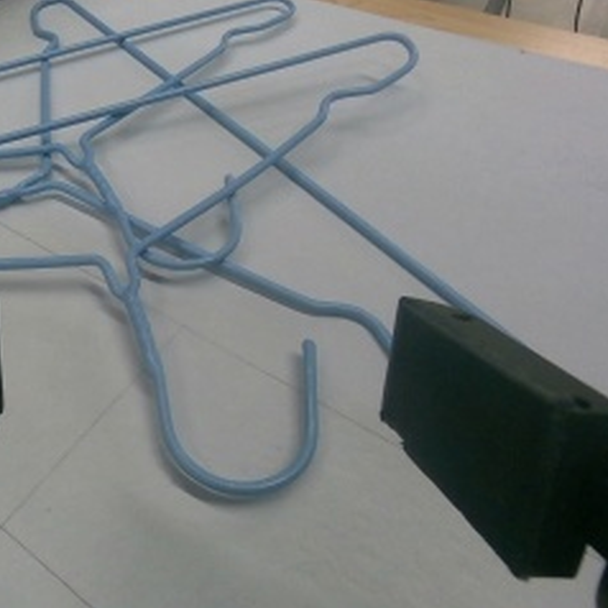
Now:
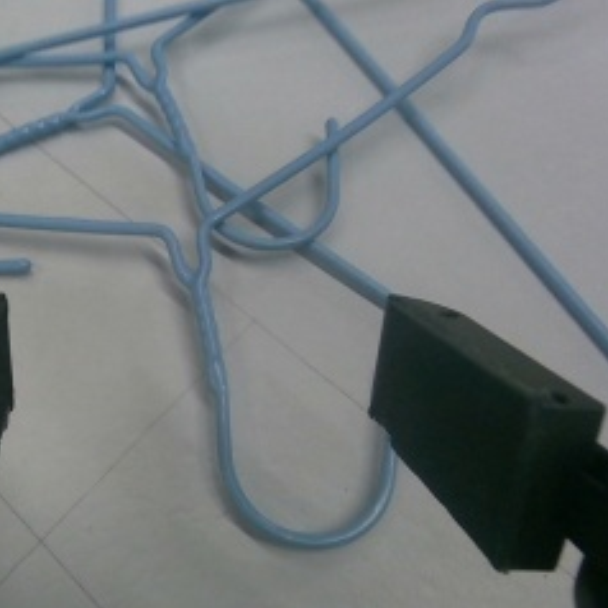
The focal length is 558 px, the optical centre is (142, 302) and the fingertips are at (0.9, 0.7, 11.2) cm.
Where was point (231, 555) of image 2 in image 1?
[181, 516]
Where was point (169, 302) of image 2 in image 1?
[108, 319]
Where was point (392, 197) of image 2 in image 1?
[285, 227]
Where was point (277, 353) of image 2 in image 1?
[205, 348]
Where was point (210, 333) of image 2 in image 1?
[144, 330]
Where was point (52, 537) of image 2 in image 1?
[12, 522]
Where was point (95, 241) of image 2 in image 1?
[41, 278]
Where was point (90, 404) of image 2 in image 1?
[42, 406]
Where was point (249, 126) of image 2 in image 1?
[163, 187]
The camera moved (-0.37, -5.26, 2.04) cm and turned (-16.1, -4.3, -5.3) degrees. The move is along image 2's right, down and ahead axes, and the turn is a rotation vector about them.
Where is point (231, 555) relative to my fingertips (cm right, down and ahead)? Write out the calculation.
In image 1: (181, 516)
Lens distortion: small
Corrected for the turn = (181, 516) rotated by (16.1, 4.3, 5.3) degrees = (208, 355)
Shift in y = 355 − 555 = -200 px
Pixels from centre = 355 − 302 = 53 px
Depth = (focal length × move down − pixels from centre × move ahead) ÷ shift = (558 × (-5.26) − 53 × 2.04) ÷ (-200) = (-2935.08 − 108.12) ÷ (-200) = -3043.2 ÷ (-200) = 15.2 cm
Right of the camera = (x − centre x) × depth ÷ focal length = (231 − 142) × 15.2 ÷ 558 = 2.4 cm
Down from the camera = (y − centre y) × depth ÷ focal length = (555 − 302) × 15.2 ÷ 558 = 6.9 cm
From the fingertips = (right, down, depth) − fingertips = (2.4, 6.9, 15.2) − (0.9, 0.7, 11.2) = (1.5, 6.2, 4.0) cm
Is that point where the fingertips would close? no
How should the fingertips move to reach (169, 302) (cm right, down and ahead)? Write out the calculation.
In image 1: (108, 319)
Lens distortion: small
Corrected for the turn = (108, 319) rotated by (16.1, 4.3, 5.3) degrees = (156, 158)
Shift in y = 158 − 302 = -144 px
Pixels from centre = 158 − 302 = -144 px
Depth = (focal length × move down − pixels from centre × move ahead) ÷ shift = (558 × (-5.26) − (-144) × 2.04) ÷ (-144) = (-2935.08 − (-293.76)) ÷ (-144) = -2641.32 ÷ (-144) = 18.3 cm
Right of the camera = (x − centre x) × depth ÷ focal length = (169 − 142) × 18.3 ÷ 558 = 0.9 cm
Down from the camera = (y − centre y) × depth ÷ focal length = (302 − 302) × 18.3 ÷ 558 = 0.0 cm
From the fingertips = (right, down, depth) − fingertips = (0.9, 0.0, 18.3) − (0.9, 0.7, 11.2) = (0.0, -0.7, 7.1) cm
Is that point where the fingertips would close? no
